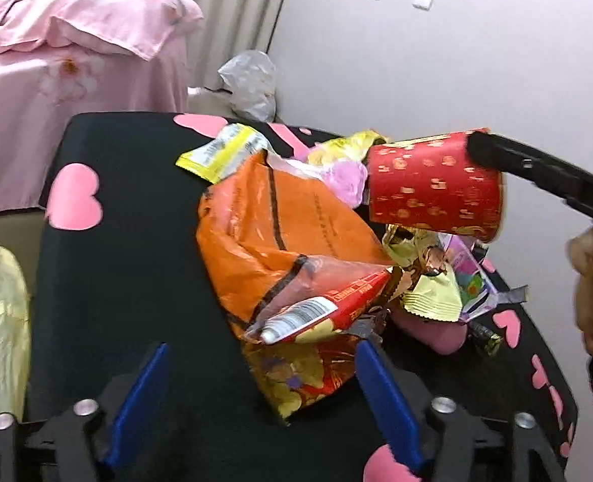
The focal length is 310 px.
Q1. How far does the camera sit from the spot at pixel (382, 87), in cm?
A1. 102.3

Q2. How far is the spot at pixel (172, 296) from where the picture was taken, in cm?
A2. 16.2

Q3. Say the depth of the spot at pixel (66, 423). Use cm.
A3. 5.1

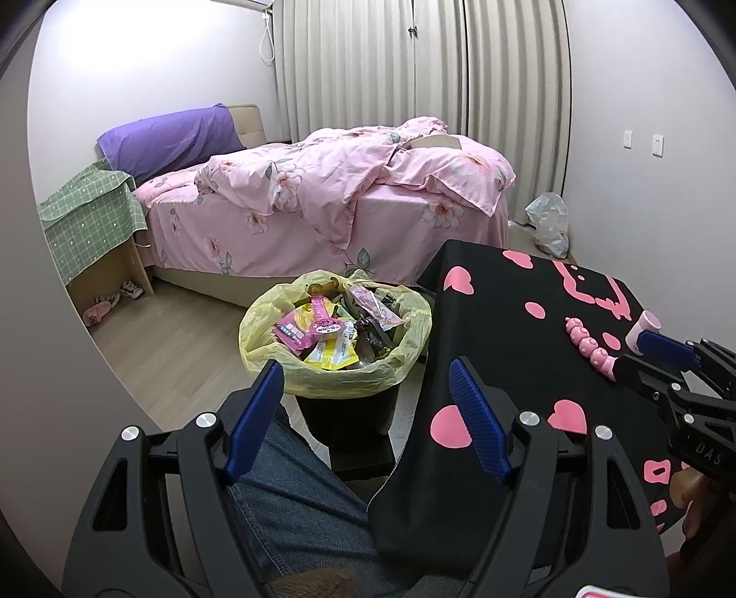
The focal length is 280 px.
Q4. How far does the camera sit from the spot at pixel (396, 330), in cm?
A4. 40.8

Q5. How far is the spot at pixel (239, 81) from where the picture was taken, in cm?
A5. 184.9

Q6. Say the depth of the spot at pixel (601, 307). Use cm.
A6. 42.4

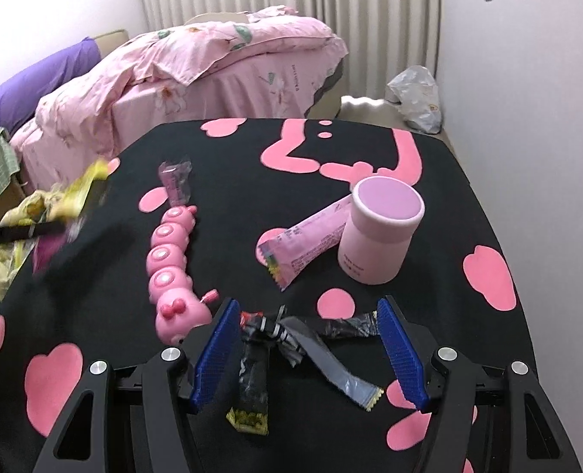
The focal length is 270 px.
Q7. How far does the camera sit from the spot at pixel (324, 93), in cm?
A7. 111.1

Q8. How far is the spot at pixel (253, 80) from where the picture was taken, in cm?
A8. 50.9

Q9. Say the depth of the spot at pixel (413, 239). Use cm.
A9. 22.3

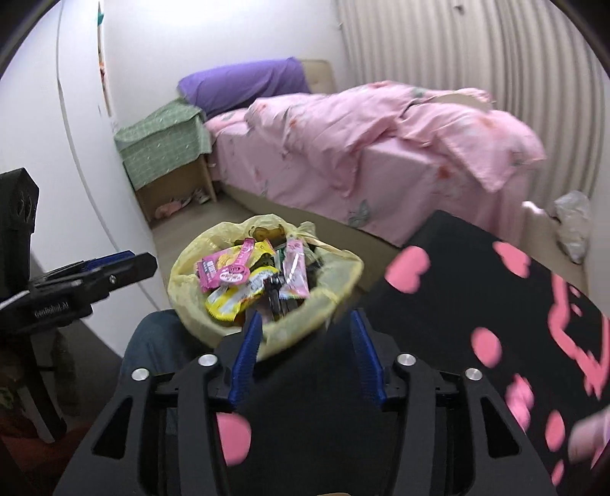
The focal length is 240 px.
Q10. How far does the camera sit from the spot at pixel (278, 228), in cm?
A10. 40.2

Q11. How far is the spot at pixel (180, 248) from where the picture was taken, in cm?
A11. 132.4

Q12. Say the depth of the spot at pixel (196, 161). Use cm.
A12. 160.1

